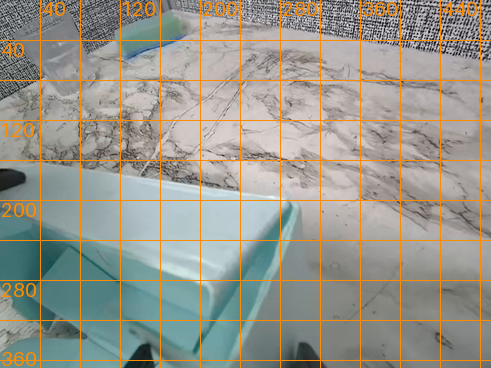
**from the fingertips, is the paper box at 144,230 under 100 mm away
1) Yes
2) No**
1

